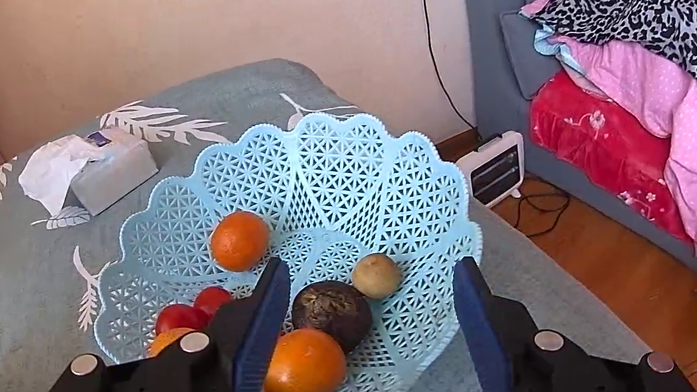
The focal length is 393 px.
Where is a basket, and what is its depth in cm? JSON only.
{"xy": [309, 172], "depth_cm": 27.3}
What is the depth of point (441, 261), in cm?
19.2
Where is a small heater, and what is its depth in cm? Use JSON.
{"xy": [497, 169], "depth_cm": 128.5}
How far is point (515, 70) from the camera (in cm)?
132.4
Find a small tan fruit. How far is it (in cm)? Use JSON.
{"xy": [376, 276], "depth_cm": 19.7}
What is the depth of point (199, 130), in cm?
44.7
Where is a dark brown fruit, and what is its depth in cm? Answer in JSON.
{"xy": [332, 315], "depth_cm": 18.3}
